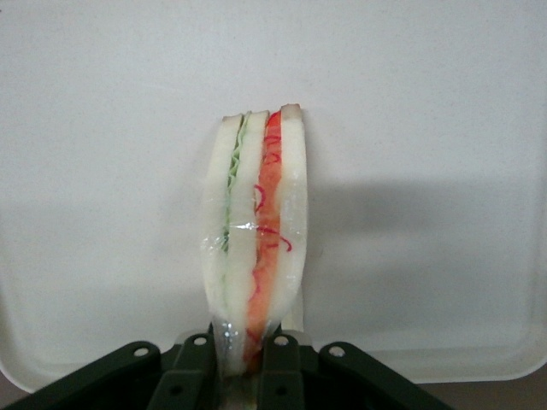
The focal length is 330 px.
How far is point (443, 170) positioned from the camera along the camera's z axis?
7.79 inches

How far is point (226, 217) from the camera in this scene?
0.146 m

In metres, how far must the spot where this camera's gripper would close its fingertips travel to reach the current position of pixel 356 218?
0.090

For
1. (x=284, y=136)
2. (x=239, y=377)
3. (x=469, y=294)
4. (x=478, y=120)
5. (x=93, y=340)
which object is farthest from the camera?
(x=93, y=340)

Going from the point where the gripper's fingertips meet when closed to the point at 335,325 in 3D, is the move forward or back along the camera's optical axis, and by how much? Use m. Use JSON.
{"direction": "forward", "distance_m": 0.061}

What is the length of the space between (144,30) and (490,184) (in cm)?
22.3

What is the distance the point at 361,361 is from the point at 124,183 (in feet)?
0.572

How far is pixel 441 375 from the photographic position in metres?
0.226

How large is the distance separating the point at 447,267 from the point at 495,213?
1.72 inches

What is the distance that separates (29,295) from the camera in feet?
0.758

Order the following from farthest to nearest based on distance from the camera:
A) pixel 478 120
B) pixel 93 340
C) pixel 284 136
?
pixel 93 340
pixel 478 120
pixel 284 136

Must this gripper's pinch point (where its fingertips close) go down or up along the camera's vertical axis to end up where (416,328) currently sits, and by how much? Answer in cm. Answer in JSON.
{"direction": "down", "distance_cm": 2.8}

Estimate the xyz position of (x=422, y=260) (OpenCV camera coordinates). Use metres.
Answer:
(0.094, 0.032, 0.211)

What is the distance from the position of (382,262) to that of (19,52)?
25.3cm

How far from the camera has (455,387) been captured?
0.756ft

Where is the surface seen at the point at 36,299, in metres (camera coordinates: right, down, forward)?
(-0.168, 0.063, 0.231)

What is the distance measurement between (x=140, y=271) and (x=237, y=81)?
13.8cm

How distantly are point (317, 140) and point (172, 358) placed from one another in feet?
0.457

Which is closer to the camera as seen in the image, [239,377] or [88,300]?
[239,377]

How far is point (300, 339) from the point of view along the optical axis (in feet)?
0.400

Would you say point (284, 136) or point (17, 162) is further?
point (17, 162)

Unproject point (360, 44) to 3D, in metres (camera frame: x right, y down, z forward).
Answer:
(0.047, -0.092, 0.185)

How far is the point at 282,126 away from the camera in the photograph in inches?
6.87

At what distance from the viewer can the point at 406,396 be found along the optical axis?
0.292 feet

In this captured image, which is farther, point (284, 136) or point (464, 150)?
point (464, 150)

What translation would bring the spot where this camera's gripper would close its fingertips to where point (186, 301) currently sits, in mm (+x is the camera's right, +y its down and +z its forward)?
(-49, 11, 63)

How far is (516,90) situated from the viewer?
0.611 ft
